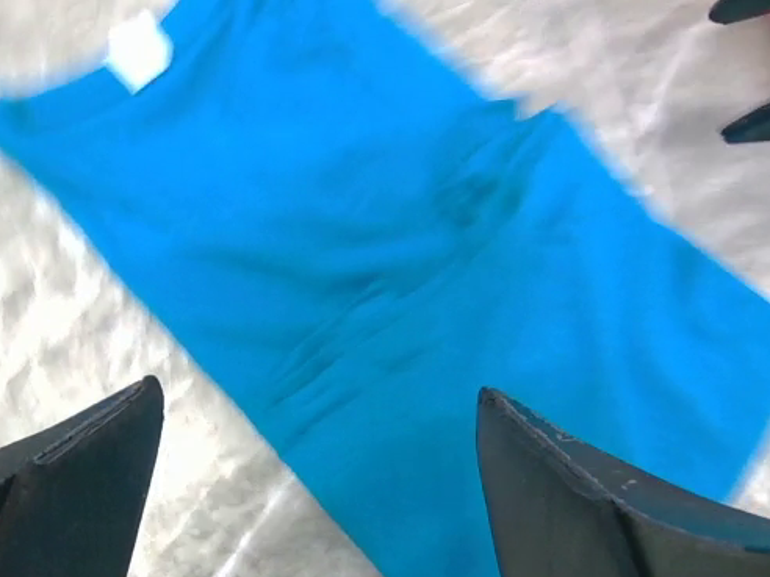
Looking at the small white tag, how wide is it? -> Approximately 3.8 centimetres
